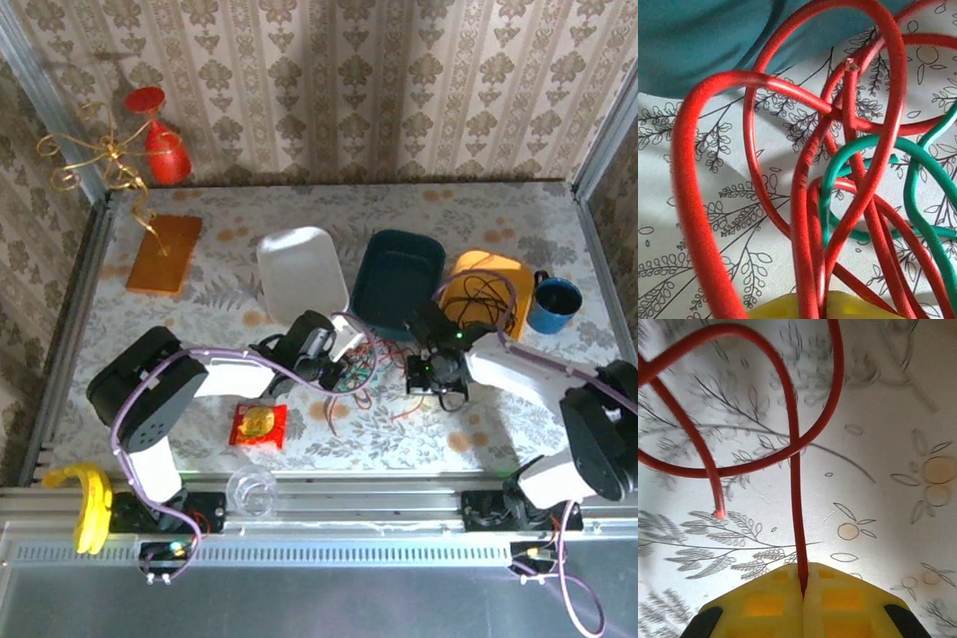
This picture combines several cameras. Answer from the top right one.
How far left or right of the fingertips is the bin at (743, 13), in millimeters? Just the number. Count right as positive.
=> -18
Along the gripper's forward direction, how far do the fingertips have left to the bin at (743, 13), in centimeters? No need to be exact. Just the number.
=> 3
